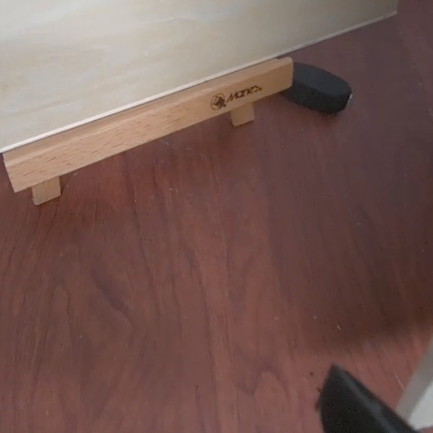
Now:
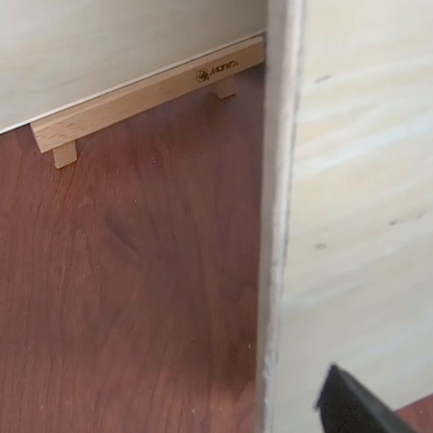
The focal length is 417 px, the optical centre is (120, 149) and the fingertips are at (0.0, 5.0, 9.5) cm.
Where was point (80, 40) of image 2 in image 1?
[68, 54]
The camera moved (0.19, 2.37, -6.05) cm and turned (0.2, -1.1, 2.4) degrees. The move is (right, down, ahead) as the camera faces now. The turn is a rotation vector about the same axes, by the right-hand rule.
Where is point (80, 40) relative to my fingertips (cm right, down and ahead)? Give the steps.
Same point in image 1: (68, 54)
Lens distortion: small, but non-square pixels can throw off triangulation
Depth by eye: about 29.4 cm
Right of the camera: about -2.8 cm
Down from the camera: about -7.2 cm
Offset = (right, down, depth) - fingertips = (-2.8, -7.2, 29.4) - (0.0, 5.0, 9.5) = (-2.8, -12.2, 19.9) cm
Would the fingertips close on that exact spot? no
